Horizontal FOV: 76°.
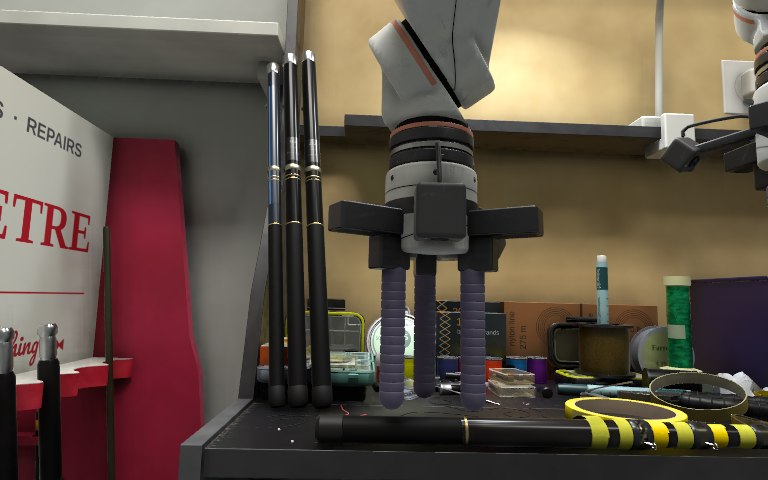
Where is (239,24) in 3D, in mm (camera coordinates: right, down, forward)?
(-175, -261, 598)

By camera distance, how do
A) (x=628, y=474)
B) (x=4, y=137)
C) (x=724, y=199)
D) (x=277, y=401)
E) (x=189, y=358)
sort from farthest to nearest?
(x=724, y=199) > (x=189, y=358) > (x=4, y=137) > (x=277, y=401) > (x=628, y=474)

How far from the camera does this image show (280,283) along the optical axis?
471 millimetres

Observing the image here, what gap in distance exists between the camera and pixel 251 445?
1.063 ft

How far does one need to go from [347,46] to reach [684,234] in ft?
1.801

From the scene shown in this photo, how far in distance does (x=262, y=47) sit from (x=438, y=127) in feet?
1.251

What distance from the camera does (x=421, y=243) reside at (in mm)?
329

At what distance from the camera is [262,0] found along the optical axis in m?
0.750

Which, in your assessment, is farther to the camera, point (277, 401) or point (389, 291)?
point (277, 401)

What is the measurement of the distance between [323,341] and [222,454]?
0.145 m

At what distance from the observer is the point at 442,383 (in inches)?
20.61

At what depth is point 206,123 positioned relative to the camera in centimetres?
72.5

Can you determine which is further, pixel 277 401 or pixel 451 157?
pixel 277 401

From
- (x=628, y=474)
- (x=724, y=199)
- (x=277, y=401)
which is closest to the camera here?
(x=628, y=474)

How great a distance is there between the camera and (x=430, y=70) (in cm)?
34.4

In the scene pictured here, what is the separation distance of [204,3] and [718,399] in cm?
82.2

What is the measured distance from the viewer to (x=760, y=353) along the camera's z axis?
55.8 cm

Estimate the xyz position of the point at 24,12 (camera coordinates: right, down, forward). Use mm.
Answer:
(-429, -272, 589)

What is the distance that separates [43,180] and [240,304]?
279 mm

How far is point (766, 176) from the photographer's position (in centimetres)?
41.0

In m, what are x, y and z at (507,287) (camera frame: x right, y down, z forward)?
(0.170, 0.065, 0.679)

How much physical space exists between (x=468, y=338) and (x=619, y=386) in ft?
0.927

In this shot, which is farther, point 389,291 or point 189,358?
point 189,358
